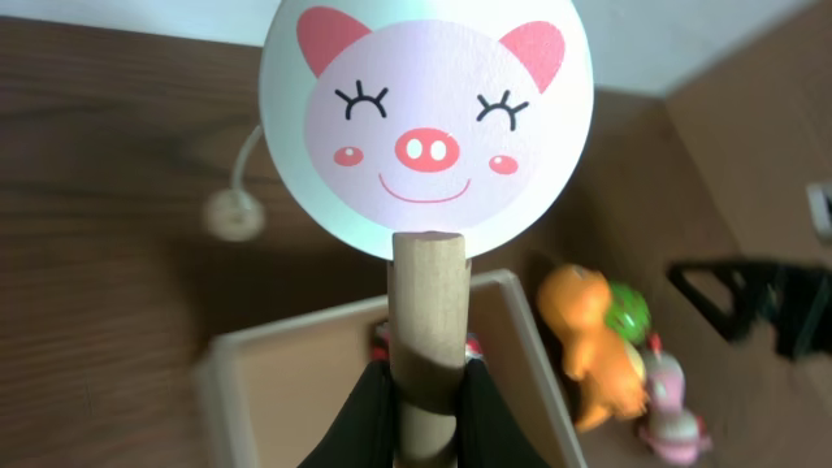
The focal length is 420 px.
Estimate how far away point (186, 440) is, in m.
0.24
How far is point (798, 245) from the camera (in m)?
0.72
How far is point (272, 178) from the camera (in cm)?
34.0
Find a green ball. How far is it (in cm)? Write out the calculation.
Position in the image: (628, 313)
Endpoints: (624, 338), (632, 289)
Size in the image = √((632 - 624)² + (338 - 289)²) = 50 px
Actual size ≈ 5.2 cm
Depth = focal length · actual size / size in the image = 420 · 5.2 / 50 = 43.7 cm
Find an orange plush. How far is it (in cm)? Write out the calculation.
Position in the image: (602, 362)
Endpoints: (569, 265), (616, 416)
Size in the image = √((616 - 569)² + (416 - 265)²) = 158 px
Actual size ≈ 14.5 cm
Depth = focal length · actual size / size in the image = 420 · 14.5 / 158 = 38.5 cm
